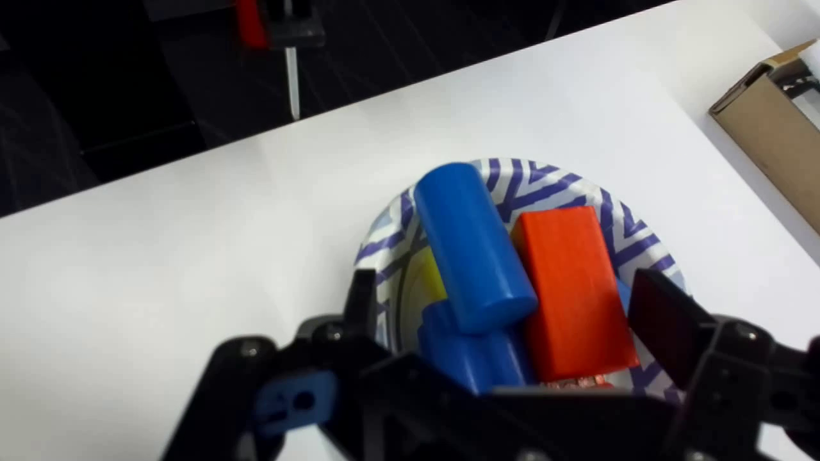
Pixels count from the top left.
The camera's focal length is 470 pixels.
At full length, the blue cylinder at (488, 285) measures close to 6.8 cm.
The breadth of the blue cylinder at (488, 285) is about 2.9 cm.
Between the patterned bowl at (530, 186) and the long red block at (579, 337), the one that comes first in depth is the long red block.
